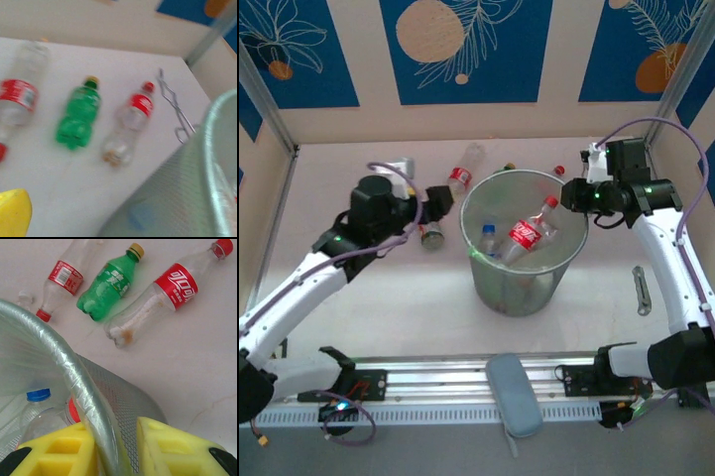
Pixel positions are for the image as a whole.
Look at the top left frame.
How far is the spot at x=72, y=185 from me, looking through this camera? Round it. ~38 centimeters
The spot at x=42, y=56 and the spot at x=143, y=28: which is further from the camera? the spot at x=143, y=28
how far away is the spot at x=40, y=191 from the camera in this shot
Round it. ~35 centimeters
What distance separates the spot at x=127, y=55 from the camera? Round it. ~66 centimeters
